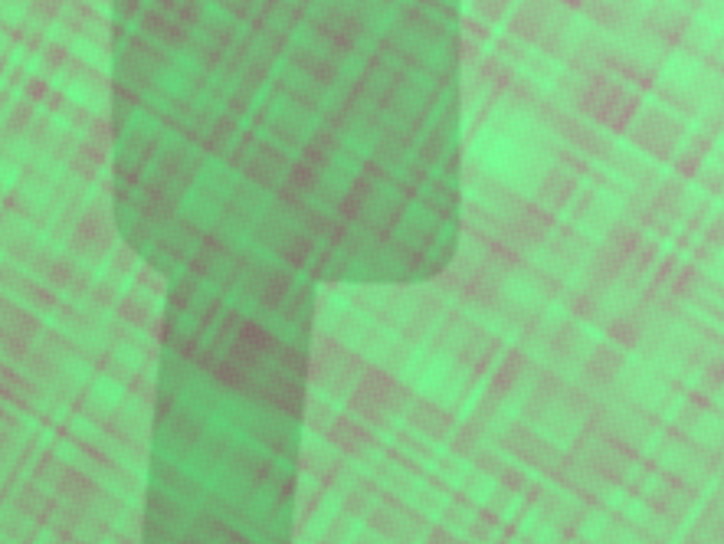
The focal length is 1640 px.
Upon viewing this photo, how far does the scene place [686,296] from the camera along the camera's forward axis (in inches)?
6.54

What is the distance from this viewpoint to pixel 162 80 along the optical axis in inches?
6.96

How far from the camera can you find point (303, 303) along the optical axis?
6.87 inches

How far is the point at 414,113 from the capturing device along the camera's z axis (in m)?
0.171

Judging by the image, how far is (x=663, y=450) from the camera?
16.7 cm

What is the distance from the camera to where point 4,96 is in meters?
0.180

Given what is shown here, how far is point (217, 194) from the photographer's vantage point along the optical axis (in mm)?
176

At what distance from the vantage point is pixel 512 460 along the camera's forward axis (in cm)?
17.1

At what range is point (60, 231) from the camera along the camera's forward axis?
0.590 feet
